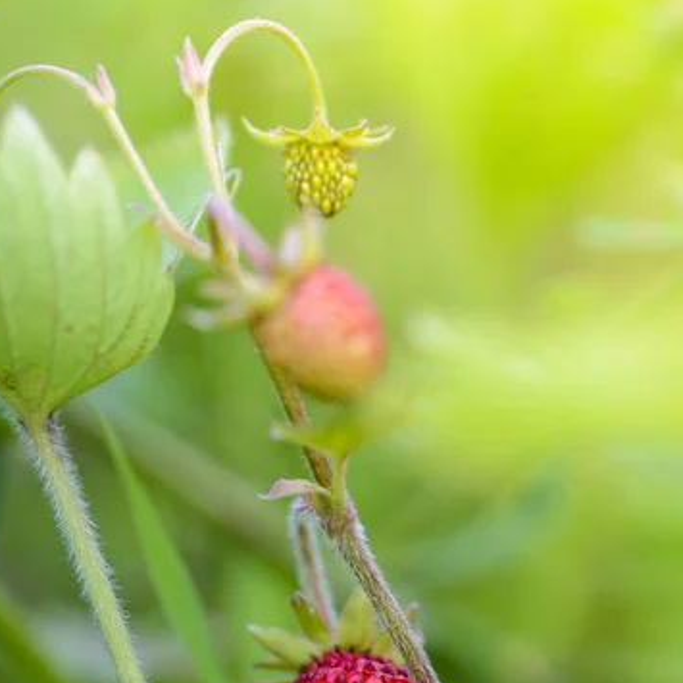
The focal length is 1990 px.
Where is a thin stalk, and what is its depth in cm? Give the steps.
Position in the image: (122, 139)
Opposite edges: (35, 64), (210, 256)
Size in the image = √((210 - 35)² + (256 - 64)²) = 260 px
Actual size ≈ 1.8 cm
Distance from the camera = focal length × actual size / size in the image = 1990 × 1.8 / 260 = 13.8 cm
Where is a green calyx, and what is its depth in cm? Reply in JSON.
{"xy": [322, 637], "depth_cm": 15.4}
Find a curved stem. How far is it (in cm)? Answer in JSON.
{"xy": [414, 651], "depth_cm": 14.3}
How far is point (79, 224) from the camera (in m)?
0.13
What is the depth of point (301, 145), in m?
0.14
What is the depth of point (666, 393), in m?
0.20
